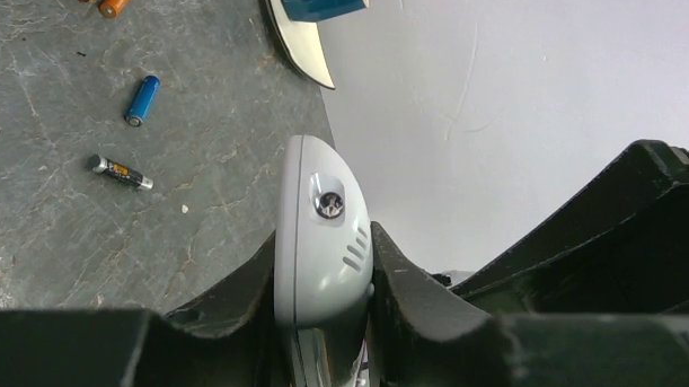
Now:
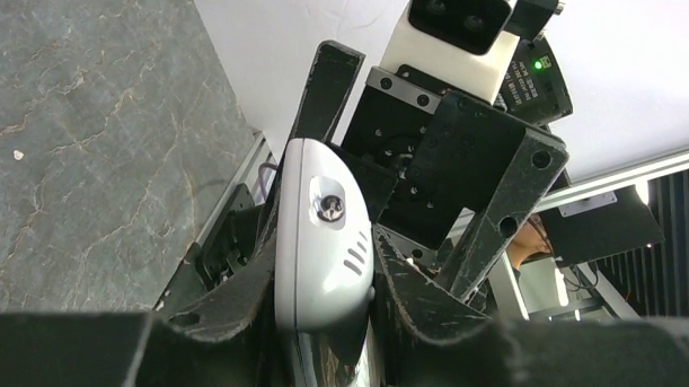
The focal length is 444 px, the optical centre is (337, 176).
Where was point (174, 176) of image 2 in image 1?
hidden
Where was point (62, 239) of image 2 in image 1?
[202, 289]
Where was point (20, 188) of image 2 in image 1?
[181, 238]
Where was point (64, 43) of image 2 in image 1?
[228, 120]
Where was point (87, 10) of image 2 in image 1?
[247, 95]
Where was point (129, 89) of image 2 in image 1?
[266, 164]
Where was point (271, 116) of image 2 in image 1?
[373, 205]
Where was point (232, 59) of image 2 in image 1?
[346, 147]
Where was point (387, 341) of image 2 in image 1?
on the gripper
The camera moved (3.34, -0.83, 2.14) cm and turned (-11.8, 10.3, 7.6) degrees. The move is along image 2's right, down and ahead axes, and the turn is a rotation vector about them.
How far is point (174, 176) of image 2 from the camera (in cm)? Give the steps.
Same point in image 1: hidden, so can't triangulate
Estimated depth: about 45.2 cm
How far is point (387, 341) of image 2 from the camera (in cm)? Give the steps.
Same point in image 1: it moves with the camera, so can't triangulate
Estimated depth: about 7.8 cm
